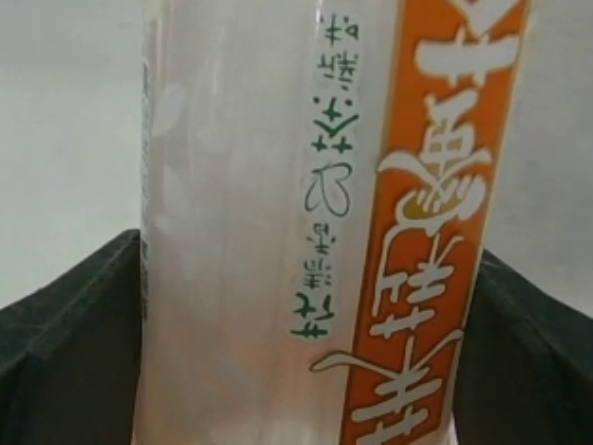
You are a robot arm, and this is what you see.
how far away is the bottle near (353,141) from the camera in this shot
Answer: It's about 8.9 cm away.
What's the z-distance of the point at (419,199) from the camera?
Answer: The depth is 9.4 cm.
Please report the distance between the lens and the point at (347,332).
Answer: 10.1 cm from the camera.
